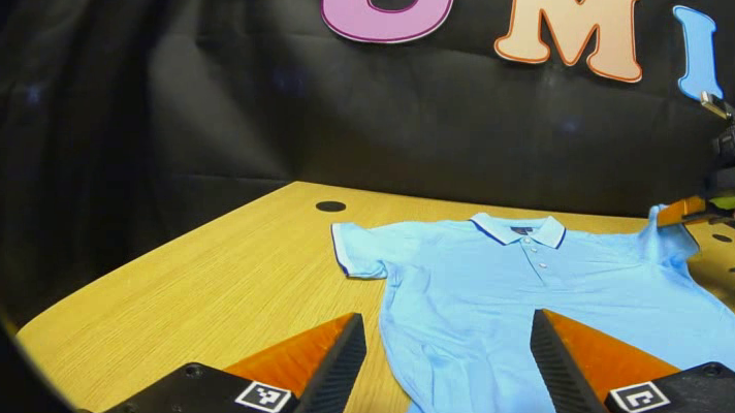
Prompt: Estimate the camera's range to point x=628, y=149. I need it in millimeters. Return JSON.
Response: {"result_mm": 507}

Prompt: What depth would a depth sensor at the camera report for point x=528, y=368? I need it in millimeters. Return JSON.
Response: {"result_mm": 202}

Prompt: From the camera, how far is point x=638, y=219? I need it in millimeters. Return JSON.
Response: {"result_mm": 538}

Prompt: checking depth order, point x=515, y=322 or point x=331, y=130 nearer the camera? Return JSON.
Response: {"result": "point x=515, y=322"}

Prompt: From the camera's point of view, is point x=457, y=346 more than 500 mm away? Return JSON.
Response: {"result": false}

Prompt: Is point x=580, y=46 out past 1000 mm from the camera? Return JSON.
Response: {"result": false}

